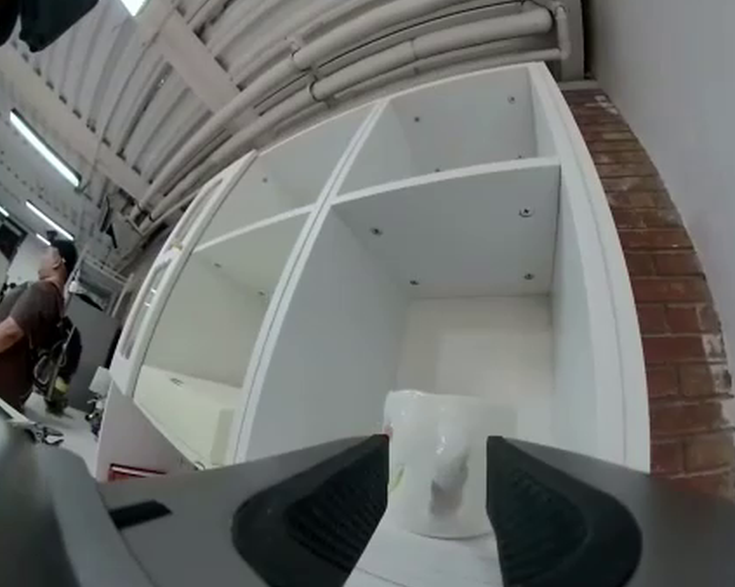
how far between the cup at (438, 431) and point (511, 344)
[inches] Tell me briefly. Somewhere around 11.1 in.
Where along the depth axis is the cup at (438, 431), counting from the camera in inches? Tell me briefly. 5.3 in, roughly.
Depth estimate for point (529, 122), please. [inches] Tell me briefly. 15.3 in, roughly.
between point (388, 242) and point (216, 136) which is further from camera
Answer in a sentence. Point (216, 136) lies farther out.
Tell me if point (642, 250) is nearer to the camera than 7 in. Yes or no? no
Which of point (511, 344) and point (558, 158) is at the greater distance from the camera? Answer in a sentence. The farther one is point (511, 344).
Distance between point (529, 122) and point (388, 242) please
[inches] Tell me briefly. Around 14.6 in, point to point.
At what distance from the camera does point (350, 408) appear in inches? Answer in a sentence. It's 12.9 in away.
